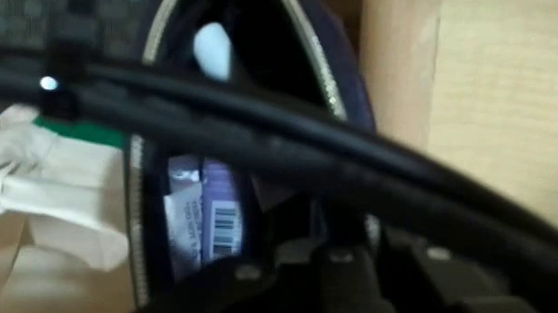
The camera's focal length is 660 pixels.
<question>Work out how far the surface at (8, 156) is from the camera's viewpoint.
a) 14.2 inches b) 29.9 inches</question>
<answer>a</answer>
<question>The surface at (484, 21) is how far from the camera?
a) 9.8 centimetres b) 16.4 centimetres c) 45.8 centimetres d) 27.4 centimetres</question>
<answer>d</answer>
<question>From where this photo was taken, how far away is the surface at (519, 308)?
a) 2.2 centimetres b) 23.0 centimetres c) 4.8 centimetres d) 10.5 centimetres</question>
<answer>d</answer>
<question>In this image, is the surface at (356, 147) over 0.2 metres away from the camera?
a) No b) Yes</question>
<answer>a</answer>
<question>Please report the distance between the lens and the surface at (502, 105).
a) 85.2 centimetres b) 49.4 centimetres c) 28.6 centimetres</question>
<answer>c</answer>
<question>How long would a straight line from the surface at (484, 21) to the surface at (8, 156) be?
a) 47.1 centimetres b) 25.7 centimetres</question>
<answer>b</answer>
